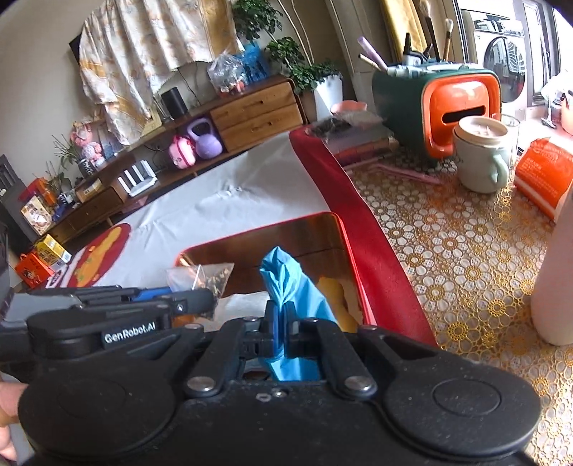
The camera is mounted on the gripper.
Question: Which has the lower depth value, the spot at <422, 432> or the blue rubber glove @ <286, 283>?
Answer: The spot at <422, 432>, it seems.

